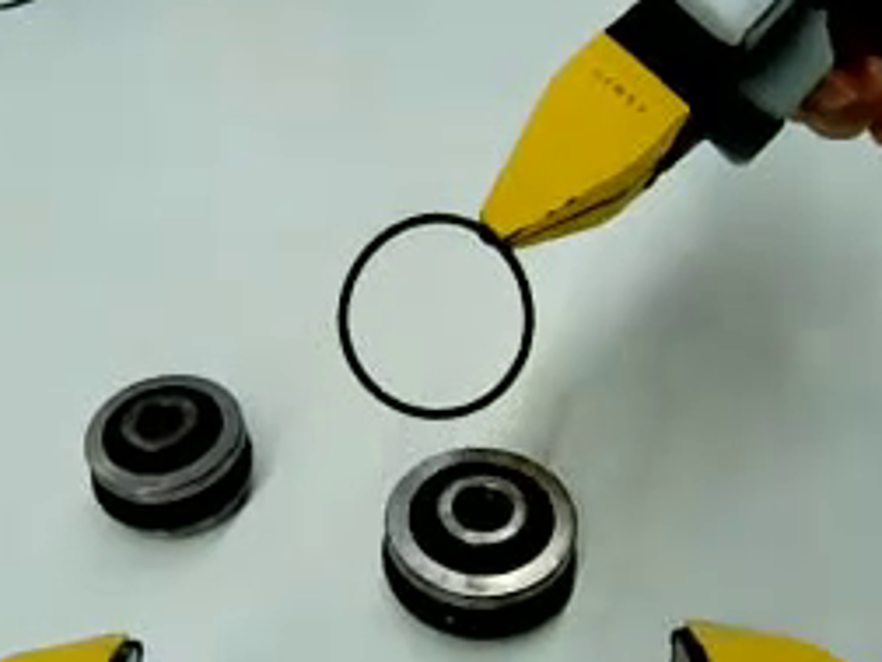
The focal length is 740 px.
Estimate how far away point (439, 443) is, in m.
0.20
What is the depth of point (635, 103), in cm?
14.7
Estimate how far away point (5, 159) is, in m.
0.37
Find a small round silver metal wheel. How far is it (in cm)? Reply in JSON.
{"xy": [477, 527], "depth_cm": 15.1}
